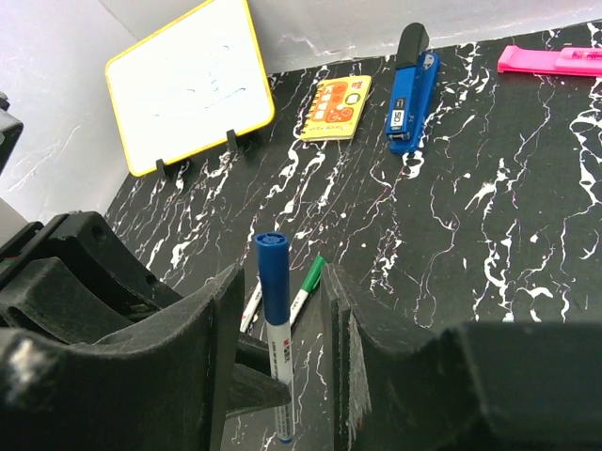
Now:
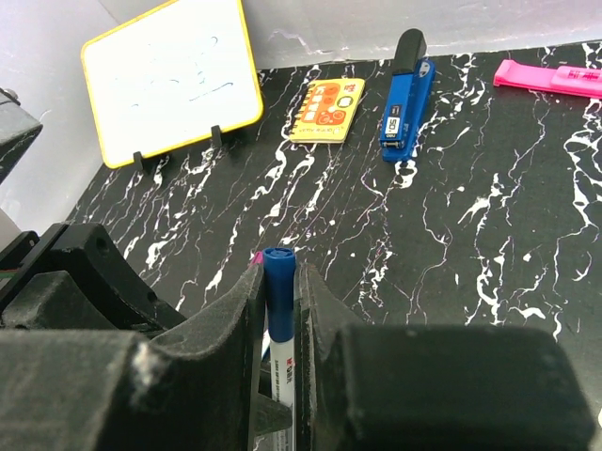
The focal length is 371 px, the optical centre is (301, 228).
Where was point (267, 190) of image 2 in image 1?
[281, 188]
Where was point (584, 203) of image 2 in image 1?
[591, 182]
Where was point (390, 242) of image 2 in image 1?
[399, 231]
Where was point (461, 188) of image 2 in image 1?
[467, 175]
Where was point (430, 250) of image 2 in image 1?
[438, 236]
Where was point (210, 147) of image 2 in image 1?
[226, 151]
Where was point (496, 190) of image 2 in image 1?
[502, 174]
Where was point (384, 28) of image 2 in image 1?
[388, 25]
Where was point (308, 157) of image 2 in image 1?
[318, 154]
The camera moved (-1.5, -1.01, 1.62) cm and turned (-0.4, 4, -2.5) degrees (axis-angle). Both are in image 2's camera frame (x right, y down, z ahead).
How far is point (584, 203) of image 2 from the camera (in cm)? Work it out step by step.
Same point in image 1: (591, 182)
Lens distortion: small
Corrected for the turn = (591, 182) rotated by (0.4, -4, 2.5) degrees = (553, 193)
Shift in x = 553 − 584 = -31 px
Pixels from centre = 553 − 301 = 252 px
Depth = (focal length × move right − pixels from centre × move ahead) ÷ shift = (371 × (-1.5) − 252 × 1.62) ÷ (-31) = (-556.5 − 408.24) ÷ (-31) = -964.74 ÷ (-31) = 31.1 cm
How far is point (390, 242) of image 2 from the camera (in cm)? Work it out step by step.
Same point in image 1: (399, 231)
Lens distortion: small
Corrected for the turn = (399, 231) rotated by (0.4, -4, 2.5) degrees = (372, 232)
Shift in x = 372 − 390 = -18 px
Pixels from centre = 372 − 301 = 71 px
Depth = (focal length × move right − pixels from centre × move ahead) ÷ shift = (371 × (-1.5) − 71 × 1.62) ÷ (-18) = (-556.5 − 115.02) ÷ (-18) = -671.52 ÷ (-18) = 37.3 cm
